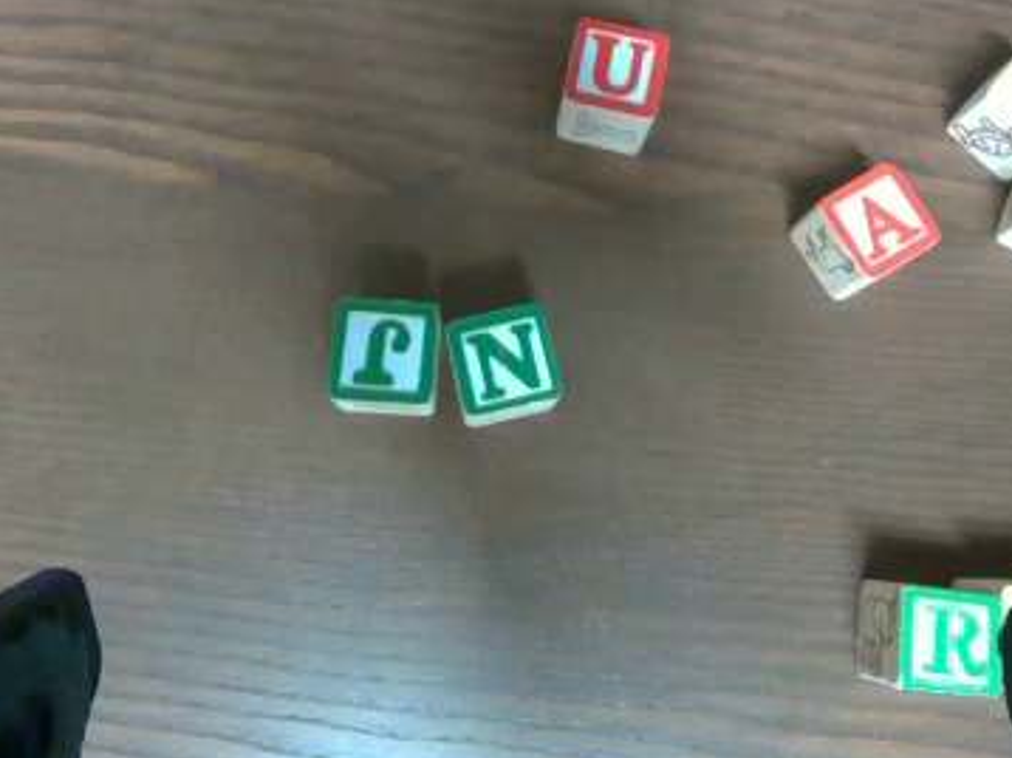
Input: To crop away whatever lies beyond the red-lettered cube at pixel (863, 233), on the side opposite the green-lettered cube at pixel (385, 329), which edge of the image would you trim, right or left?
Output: right
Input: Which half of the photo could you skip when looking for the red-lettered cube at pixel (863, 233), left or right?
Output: left
